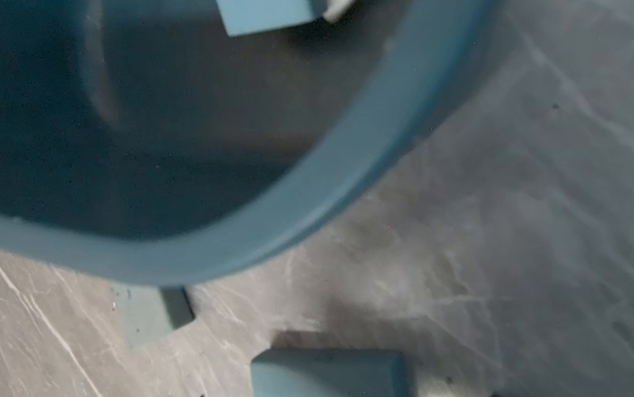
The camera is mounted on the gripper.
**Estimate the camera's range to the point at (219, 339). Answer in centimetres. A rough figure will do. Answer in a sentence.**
From the lens, the point at (219, 339) is about 14 centimetres away.

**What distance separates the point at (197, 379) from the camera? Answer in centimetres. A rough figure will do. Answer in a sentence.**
The point at (197, 379) sits 15 centimetres from the camera.

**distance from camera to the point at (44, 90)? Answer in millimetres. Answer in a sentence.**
Along the camera's viewing axis, the point at (44, 90) is 138 millimetres out.

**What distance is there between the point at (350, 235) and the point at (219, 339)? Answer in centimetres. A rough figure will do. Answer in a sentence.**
A straight line from the point at (350, 235) to the point at (219, 339) would be 6 centimetres long.

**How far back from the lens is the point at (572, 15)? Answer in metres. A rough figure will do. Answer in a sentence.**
The camera sees the point at (572, 15) at a depth of 0.08 metres.

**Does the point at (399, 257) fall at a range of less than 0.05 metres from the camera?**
no

